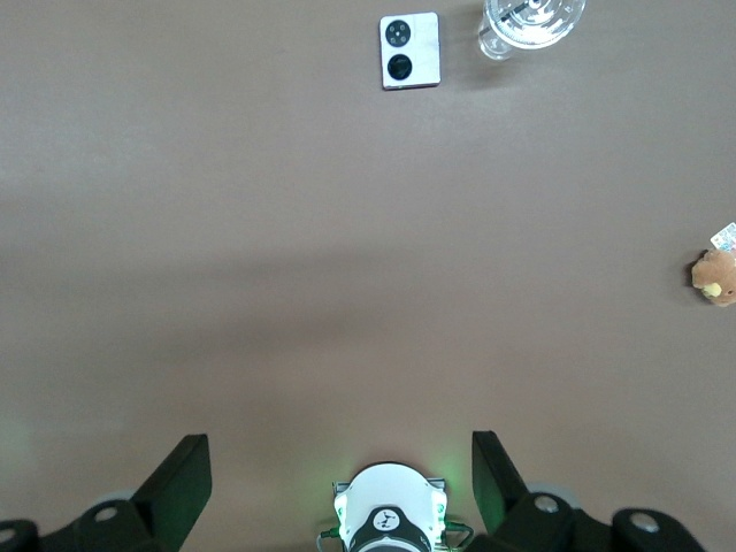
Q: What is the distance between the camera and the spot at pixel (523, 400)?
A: About 69.5 cm.
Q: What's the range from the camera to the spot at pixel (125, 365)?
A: About 71.3 cm.
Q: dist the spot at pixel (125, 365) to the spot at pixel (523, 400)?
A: About 63.7 cm.
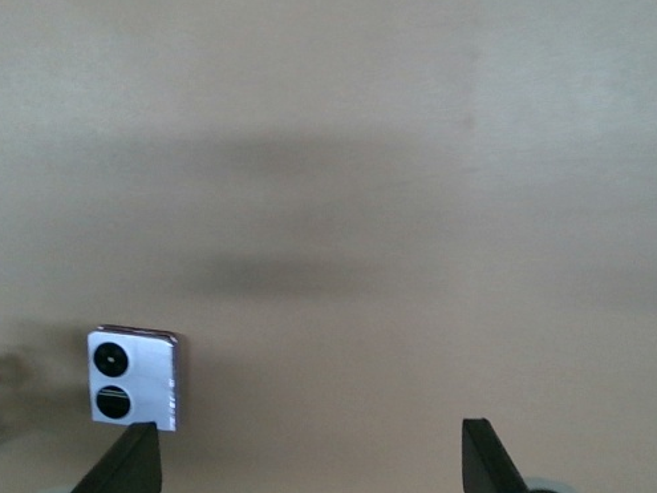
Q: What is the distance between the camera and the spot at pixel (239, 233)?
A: About 40.6 cm.
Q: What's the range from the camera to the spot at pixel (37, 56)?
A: About 39.7 cm.
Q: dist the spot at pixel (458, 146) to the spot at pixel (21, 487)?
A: About 50.6 cm.
